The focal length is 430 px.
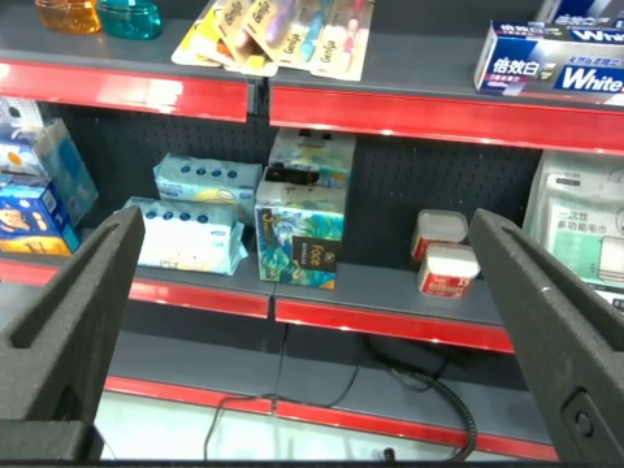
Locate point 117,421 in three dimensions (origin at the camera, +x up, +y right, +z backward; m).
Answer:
(-0.450, -0.463, -0.971)

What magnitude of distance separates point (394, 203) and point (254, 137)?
302 mm

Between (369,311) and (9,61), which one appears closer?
(9,61)

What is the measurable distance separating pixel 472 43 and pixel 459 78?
0.094m

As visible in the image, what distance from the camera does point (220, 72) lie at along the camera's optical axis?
44.6 centimetres

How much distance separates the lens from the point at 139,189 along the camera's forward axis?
0.858m

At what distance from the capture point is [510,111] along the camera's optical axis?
432mm

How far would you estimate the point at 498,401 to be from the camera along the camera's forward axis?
101.1 cm

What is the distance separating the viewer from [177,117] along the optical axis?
75.7 cm

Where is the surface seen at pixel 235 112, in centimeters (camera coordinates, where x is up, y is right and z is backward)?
(13.0, -8.1, -45.0)

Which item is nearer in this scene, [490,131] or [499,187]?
[490,131]

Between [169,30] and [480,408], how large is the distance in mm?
985

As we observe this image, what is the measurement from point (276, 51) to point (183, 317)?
77.7 cm

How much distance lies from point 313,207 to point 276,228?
0.069 metres

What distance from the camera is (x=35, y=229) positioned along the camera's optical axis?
692 millimetres

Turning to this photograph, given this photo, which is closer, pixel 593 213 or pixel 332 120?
pixel 332 120

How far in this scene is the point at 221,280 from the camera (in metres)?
0.732

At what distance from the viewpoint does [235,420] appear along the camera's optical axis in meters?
0.994

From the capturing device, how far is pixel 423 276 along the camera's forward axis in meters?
0.738

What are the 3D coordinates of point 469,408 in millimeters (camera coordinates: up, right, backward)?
(-399, 360, -989)

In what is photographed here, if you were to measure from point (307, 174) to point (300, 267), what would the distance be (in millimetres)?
153
